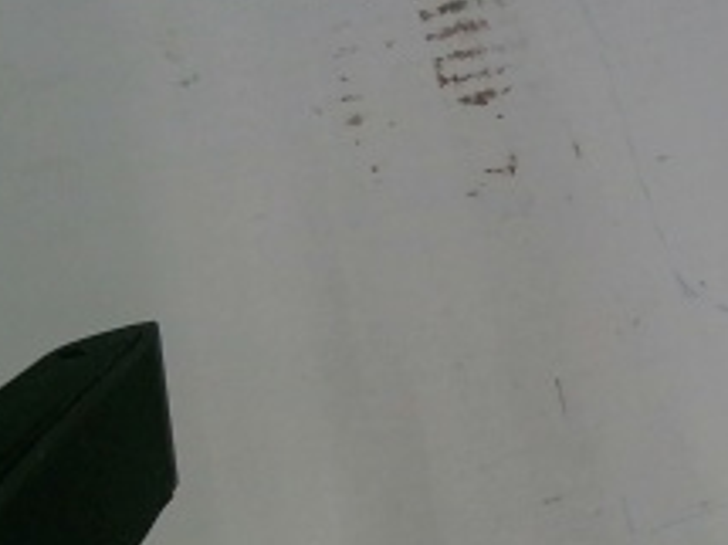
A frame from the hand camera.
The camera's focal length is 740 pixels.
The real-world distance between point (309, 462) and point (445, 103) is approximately 15.8 centimeters.
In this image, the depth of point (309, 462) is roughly 27.2 centimeters.
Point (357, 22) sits 32.3 centimeters from the camera.
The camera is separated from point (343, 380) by 28.1 centimeters.
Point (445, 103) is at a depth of 31.5 centimeters.
